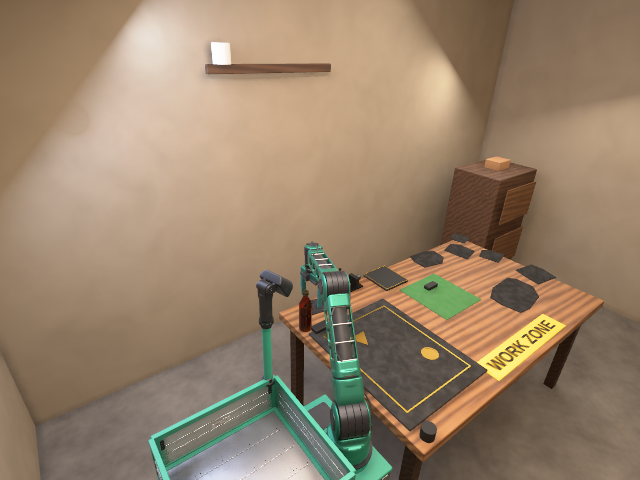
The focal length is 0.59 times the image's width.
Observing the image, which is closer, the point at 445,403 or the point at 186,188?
the point at 445,403

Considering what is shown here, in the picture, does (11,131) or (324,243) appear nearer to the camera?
(11,131)

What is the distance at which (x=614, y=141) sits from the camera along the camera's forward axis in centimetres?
318.1

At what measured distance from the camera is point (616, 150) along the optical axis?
3186mm

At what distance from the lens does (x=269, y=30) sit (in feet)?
7.447

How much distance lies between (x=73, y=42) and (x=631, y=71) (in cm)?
377.7

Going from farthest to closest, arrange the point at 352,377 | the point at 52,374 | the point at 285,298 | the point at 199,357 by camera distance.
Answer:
the point at 285,298 → the point at 199,357 → the point at 52,374 → the point at 352,377

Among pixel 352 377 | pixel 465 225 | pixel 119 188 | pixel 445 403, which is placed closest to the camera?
pixel 352 377

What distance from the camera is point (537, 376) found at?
9.150ft

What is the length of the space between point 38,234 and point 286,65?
165.0cm

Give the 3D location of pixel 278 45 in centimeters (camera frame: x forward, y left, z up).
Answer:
(233.8, 25.3, 118.6)

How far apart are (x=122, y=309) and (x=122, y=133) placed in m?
1.074

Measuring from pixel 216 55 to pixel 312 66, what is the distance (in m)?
0.646

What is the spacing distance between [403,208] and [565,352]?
5.809ft

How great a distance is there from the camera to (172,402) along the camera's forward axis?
2508 mm

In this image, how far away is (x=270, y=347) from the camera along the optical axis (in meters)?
1.360

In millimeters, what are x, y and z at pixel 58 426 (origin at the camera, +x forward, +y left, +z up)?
(2333, 1591, -1135)

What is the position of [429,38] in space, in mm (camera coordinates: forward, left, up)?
(3065, -875, 1611)

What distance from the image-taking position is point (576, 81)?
328.8 centimetres

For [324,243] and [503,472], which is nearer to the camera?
[503,472]

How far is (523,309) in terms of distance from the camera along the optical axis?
2.247 meters

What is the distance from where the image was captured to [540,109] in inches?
140.59

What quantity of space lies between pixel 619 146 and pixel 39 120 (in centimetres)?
402.5
